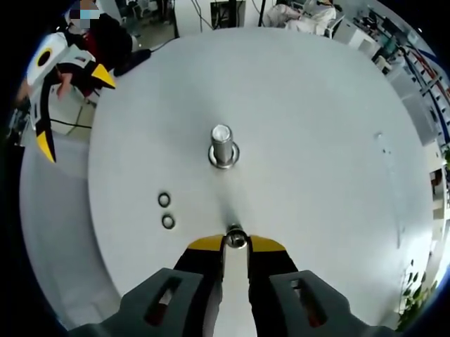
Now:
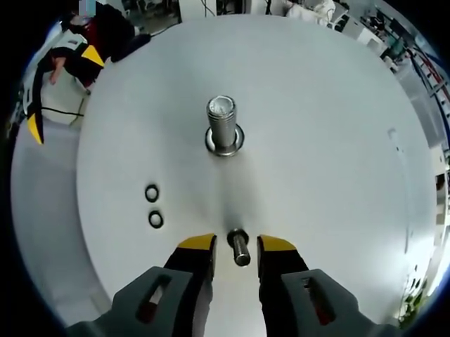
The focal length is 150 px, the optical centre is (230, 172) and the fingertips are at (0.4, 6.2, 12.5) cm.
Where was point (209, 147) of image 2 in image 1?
[211, 161]
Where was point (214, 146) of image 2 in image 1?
[216, 160]
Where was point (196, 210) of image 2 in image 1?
[203, 213]
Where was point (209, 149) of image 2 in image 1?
[211, 162]
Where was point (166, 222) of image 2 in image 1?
[177, 224]
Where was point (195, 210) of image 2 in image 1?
[203, 214]
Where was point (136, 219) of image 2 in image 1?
[149, 222]
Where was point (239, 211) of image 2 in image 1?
[239, 215]
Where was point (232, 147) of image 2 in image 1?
[230, 161]
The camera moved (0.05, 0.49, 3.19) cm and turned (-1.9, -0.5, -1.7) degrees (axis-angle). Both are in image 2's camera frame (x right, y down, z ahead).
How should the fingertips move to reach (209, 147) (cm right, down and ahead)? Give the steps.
Match in image 1: (211, 161)
Lens distortion: small
Without the rotation = (211, 161) rotated by (1.9, 0.5, 1.7) degrees = (213, 155)
Parallax in y = 155 - 147 = 8 px, too small to triangulate
Depth by eye ~ 13.7 cm
Right of the camera = (x - centre x) * depth / focal length = (209 - 230) * 13.7 / 150 = -1.9 cm
Down from the camera = (y - centre y) * depth / focal length = (147 - 172) * 13.7 / 150 = -2.3 cm
Offset = (right, down, depth) - fingertips = (-1.9, -2.3, 13.7) - (0.4, 6.2, 12.5) = (-2.3, -8.5, 1.2) cm
Between the fingers? no
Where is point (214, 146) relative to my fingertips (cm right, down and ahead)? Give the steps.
Match in image 1: (216, 160)
Lens distortion: small
Without the rotation = (216, 160) rotated by (1.9, 0.5, 1.7) degrees = (218, 155)
Parallax in y = 155 - 146 = 9 px, too small to triangulate
Depth by eye ~ 13.4 cm
Right of the camera = (x - centre x) * depth / focal length = (214 - 230) * 13.4 / 150 = -1.4 cm
Down from the camera = (y - centre y) * depth / focal length = (146 - 172) * 13.4 / 150 = -2.3 cm
Offset = (right, down, depth) - fingertips = (-1.4, -2.3, 13.4) - (0.4, 6.2, 12.5) = (-1.8, -8.5, 0.9) cm
Between the fingers? no
